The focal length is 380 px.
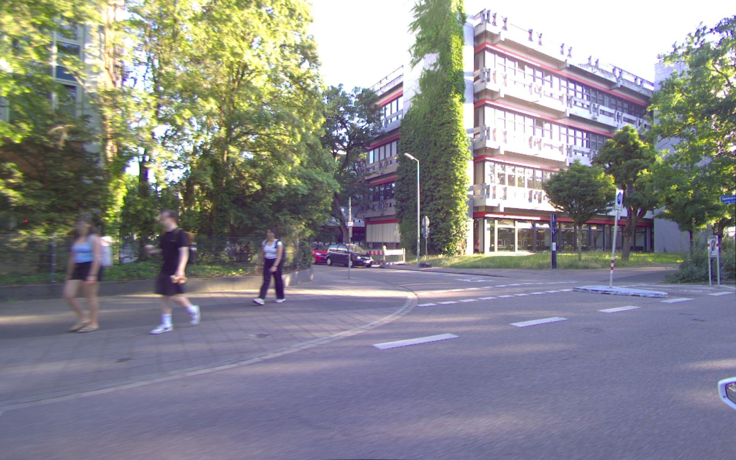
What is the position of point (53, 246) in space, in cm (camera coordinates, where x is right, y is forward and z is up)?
(-723, 859, -29)

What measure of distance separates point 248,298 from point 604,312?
8.28 metres

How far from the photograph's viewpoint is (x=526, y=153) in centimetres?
3059

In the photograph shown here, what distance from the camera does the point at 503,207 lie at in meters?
30.1

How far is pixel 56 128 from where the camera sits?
965 centimetres

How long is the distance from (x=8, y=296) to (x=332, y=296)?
704cm

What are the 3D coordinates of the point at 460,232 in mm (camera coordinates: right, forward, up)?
(6496, 27452, 53)

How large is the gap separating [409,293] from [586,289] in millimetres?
5254

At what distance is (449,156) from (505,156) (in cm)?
609

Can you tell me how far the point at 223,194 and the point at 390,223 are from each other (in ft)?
93.0

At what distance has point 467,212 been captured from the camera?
2863 centimetres

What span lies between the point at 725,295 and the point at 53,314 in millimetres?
16405

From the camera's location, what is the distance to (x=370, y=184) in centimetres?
3694

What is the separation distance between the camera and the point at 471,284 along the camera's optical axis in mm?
13462

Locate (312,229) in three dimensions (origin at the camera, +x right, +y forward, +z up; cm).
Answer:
(-212, 1378, 13)

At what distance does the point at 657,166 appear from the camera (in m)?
18.3

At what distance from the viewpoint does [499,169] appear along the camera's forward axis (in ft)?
100.0

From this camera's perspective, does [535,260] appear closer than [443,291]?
No

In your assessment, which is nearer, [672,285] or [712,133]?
[672,285]

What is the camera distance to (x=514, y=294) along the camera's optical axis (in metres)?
10.9

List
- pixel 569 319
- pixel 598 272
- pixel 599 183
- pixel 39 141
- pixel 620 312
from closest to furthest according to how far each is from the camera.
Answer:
1. pixel 569 319
2. pixel 620 312
3. pixel 39 141
4. pixel 598 272
5. pixel 599 183

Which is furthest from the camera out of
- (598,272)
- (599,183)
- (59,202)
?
(599,183)
